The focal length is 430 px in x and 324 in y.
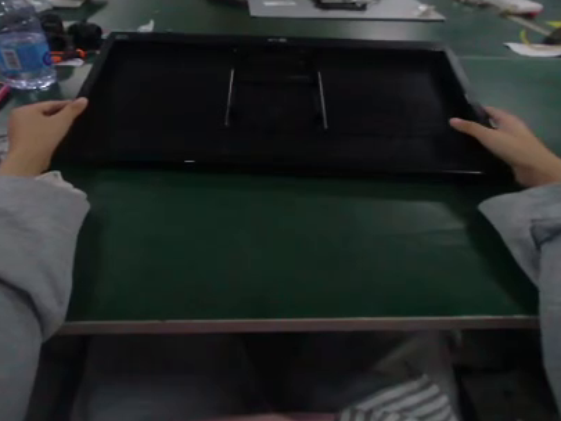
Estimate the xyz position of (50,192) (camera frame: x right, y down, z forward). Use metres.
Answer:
(-0.192, -0.021, 0.343)

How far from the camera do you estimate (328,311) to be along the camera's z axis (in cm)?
34.2

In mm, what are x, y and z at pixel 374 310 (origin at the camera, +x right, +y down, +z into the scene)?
(67, 91, 348)

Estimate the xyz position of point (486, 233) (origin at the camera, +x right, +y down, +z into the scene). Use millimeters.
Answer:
(180, 21, 414)

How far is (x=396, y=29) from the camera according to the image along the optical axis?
0.949 m

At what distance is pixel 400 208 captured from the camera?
43.1 centimetres

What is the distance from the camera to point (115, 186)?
41.3 centimetres

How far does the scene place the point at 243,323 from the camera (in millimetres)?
323

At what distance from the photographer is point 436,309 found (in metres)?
0.353

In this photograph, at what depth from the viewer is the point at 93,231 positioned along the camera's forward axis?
355 millimetres

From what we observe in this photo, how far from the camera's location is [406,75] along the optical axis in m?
0.557

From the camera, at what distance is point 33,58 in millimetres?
519
